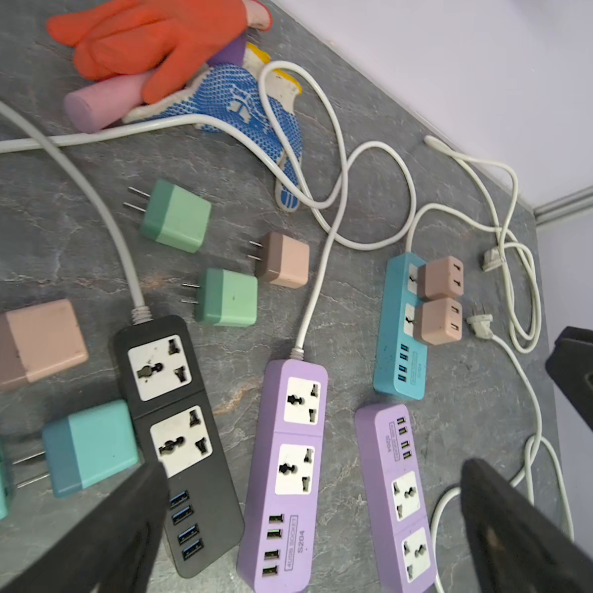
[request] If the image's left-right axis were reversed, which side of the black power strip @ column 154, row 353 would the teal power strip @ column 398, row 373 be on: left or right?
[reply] left
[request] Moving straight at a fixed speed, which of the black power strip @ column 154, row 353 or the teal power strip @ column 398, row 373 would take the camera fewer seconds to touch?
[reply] the black power strip
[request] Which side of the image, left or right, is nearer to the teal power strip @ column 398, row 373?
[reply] right
